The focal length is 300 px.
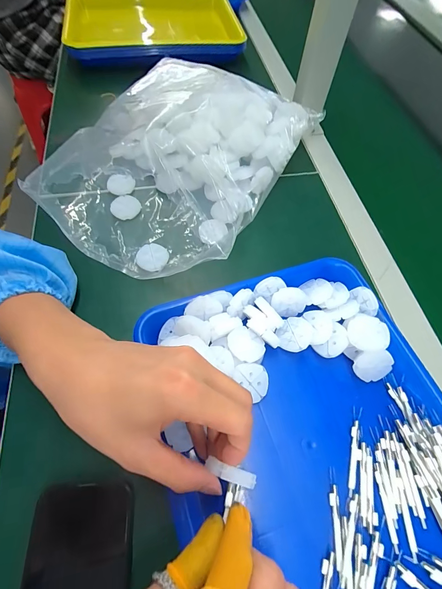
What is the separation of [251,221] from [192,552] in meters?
0.332

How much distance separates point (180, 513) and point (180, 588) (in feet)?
0.296

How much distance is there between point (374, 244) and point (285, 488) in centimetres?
47.9

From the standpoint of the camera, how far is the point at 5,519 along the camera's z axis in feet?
0.843

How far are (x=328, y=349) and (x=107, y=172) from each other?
37.1 centimetres

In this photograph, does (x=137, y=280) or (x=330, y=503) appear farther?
(x=137, y=280)

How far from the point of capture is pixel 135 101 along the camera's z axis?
0.412 metres

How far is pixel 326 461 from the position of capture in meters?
0.258

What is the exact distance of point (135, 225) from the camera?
395mm

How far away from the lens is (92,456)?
0.274 meters

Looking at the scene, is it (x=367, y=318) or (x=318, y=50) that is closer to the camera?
(x=367, y=318)

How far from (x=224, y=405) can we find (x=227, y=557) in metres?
0.074

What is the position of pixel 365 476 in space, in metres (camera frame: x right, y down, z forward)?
(0.120, 0.151, 0.253)

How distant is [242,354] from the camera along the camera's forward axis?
282 millimetres

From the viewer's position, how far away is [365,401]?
284 millimetres

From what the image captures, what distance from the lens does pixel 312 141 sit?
19.50 inches

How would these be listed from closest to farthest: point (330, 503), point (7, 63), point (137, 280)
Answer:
point (330, 503) < point (137, 280) < point (7, 63)

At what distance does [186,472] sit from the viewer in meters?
0.193

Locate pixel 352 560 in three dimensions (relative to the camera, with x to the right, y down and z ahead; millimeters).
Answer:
(97, 197, 226)

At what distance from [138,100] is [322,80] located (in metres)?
0.277

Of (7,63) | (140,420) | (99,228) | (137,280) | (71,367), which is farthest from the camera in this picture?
(7,63)

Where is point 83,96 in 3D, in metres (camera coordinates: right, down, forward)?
(-0.281, -0.403, 0.621)

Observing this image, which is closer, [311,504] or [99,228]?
[311,504]
